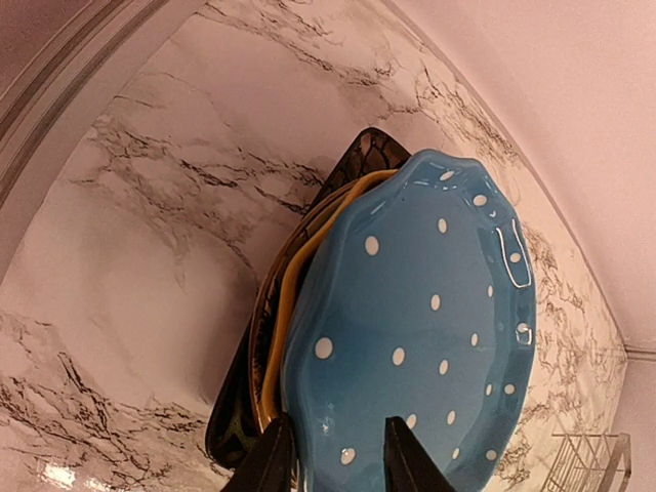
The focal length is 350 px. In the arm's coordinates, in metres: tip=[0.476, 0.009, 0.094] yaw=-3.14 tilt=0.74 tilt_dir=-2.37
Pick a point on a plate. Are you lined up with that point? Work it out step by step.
Plate: pixel (413, 325)
Spot straight below the gripper: (304, 410)
Offset right in the picture ≈ 0.058 m
Offset up in the picture ≈ 0.024 m
Picture right, in the arm's axes = (cos(yaw), sin(yaw)) = (cos(-3.14), sin(-3.14)) = (-1.000, -0.002)
Picture up, in the arm's axes = (-sin(yaw), cos(yaw)) = (0.002, -1.000)
Move = offset right · picture right + offset up · picture up = 0.058 · (-1.000, -0.002) + 0.024 · (0.002, -1.000) = (-0.058, -0.024) m
Goal = tip + move = (0.476, 0.009) + (-0.058, -0.024) = (0.418, -0.015) m
Distance to move = √((-0.058)² + (-0.024)²) = 0.063 m
Lined up (within 0.02 m)? 0.063 ≥ 0.02, so no
